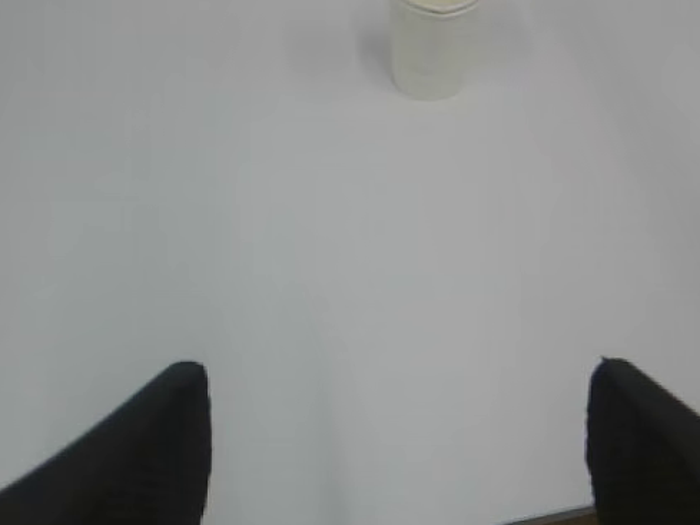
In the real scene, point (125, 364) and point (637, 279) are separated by 11.7 in, point to point.
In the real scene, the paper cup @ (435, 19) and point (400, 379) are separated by 8.8 in, point to point.
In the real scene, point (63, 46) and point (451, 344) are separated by 14.7 in, point to point.
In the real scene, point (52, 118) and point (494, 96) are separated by 12.2 in, point to point.
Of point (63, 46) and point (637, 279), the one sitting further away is point (63, 46).
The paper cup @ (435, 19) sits 17.1 in from the camera.
